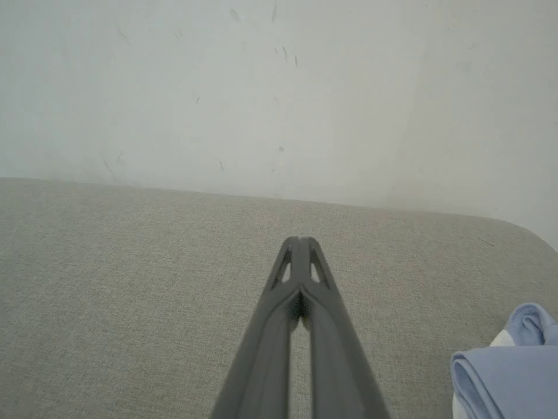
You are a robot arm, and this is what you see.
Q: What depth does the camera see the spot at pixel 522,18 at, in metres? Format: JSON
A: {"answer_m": 0.370}
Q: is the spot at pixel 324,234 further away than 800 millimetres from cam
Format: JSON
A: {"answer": false}
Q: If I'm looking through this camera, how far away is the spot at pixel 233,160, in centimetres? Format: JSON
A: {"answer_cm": 59.8}
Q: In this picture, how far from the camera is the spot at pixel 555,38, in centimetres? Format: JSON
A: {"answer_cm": 37.4}
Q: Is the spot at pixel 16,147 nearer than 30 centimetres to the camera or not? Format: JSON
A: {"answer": false}
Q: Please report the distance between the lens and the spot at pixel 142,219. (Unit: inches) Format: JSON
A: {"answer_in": 15.7}
